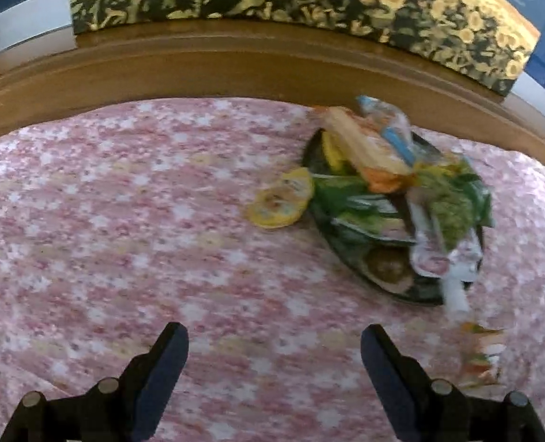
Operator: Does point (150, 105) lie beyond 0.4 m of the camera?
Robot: no
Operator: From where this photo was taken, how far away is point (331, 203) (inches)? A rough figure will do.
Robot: 7 in
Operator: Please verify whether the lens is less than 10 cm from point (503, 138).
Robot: no
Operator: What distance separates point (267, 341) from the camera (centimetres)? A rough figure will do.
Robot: 15 cm
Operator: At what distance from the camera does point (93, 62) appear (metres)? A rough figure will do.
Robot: 0.17 m
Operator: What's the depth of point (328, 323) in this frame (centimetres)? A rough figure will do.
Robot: 16 cm
